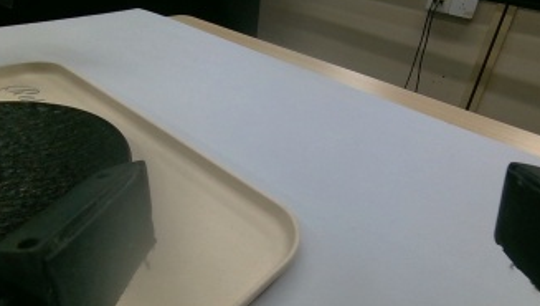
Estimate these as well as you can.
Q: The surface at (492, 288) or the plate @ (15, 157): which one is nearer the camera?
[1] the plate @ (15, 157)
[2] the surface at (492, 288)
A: [2] the surface at (492, 288)
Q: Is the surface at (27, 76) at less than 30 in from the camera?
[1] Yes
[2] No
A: [1] Yes
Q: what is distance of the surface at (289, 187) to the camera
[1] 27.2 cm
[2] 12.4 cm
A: [1] 27.2 cm
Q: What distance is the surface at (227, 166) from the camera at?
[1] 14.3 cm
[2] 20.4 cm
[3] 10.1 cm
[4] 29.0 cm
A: [4] 29.0 cm
